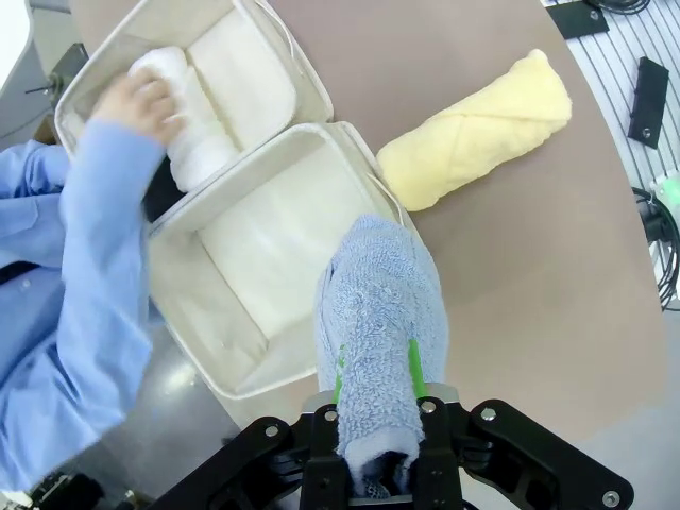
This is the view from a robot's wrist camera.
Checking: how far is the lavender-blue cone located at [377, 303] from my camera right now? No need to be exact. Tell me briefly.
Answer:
Roughly 15 cm.
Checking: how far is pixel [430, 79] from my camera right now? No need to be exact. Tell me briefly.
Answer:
Roughly 41 cm.
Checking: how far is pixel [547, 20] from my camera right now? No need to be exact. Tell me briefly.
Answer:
Roughly 35 cm.
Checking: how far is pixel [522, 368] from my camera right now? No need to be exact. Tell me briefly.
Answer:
Roughly 50 cm.
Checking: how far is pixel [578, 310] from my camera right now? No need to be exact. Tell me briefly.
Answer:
Roughly 46 cm.
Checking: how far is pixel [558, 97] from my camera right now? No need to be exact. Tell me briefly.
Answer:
Roughly 32 cm.
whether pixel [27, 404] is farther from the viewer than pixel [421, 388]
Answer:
Yes.
